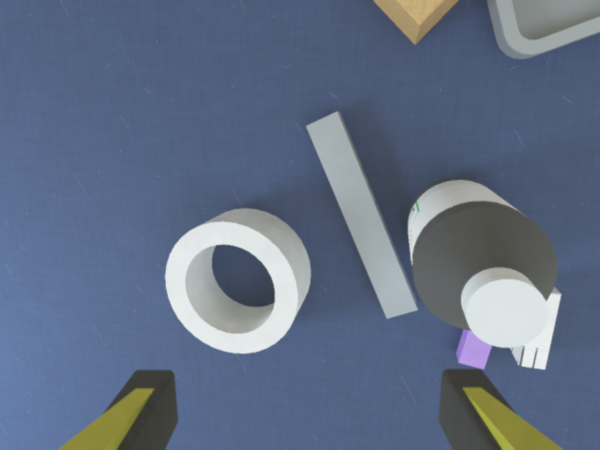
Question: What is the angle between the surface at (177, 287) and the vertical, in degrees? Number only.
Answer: 90

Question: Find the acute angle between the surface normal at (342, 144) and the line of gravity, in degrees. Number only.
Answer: 0

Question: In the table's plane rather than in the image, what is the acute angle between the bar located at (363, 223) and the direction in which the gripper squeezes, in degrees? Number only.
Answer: 67

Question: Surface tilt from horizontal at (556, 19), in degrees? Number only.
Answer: 0

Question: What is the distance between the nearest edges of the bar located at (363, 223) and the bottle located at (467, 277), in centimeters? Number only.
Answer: 1.5

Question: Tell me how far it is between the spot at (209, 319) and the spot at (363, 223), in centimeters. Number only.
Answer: 15.0

